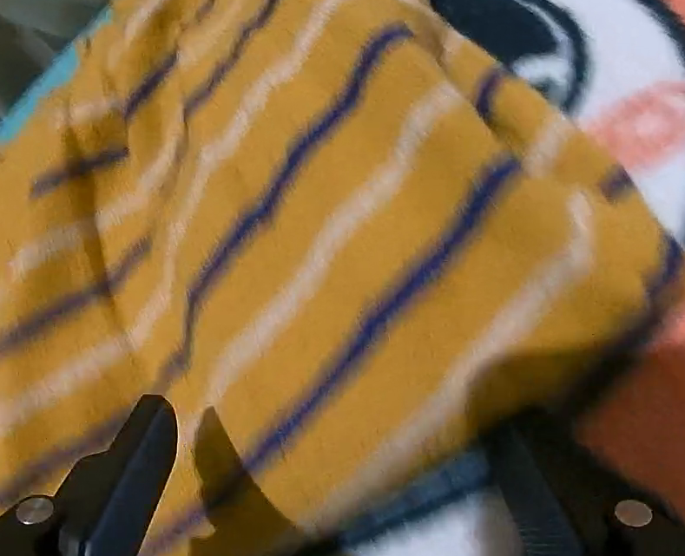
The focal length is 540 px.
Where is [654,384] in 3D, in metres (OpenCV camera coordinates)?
(0.072, 0.025, 0.107)

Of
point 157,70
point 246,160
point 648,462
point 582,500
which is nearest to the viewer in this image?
point 582,500

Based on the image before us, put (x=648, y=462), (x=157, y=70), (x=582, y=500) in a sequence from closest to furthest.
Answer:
(x=582, y=500), (x=648, y=462), (x=157, y=70)

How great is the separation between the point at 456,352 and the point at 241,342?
0.169 ft

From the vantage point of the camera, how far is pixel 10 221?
0.184m

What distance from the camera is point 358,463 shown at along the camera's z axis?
11.2cm

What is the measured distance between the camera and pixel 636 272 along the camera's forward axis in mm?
98

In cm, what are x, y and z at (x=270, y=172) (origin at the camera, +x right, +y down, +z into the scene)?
(-1.8, -2.6, 12.9)

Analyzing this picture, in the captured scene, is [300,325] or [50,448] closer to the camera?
[300,325]

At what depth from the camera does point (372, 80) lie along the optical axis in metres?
0.117

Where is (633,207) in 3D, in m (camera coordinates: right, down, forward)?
(0.064, -0.015, 0.104)

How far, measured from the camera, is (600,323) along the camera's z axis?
0.326ft

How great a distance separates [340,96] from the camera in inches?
4.77

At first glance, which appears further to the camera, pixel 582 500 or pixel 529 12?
pixel 529 12

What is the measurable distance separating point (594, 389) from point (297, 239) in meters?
0.078

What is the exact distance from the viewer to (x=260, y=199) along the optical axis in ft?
0.423

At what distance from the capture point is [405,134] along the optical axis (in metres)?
0.113

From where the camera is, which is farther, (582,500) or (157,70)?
(157,70)

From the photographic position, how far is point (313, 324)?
0.119 metres

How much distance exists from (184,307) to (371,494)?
70 millimetres

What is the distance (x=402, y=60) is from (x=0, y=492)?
0.586 ft

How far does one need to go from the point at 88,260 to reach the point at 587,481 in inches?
6.14

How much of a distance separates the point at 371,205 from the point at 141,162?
94 mm
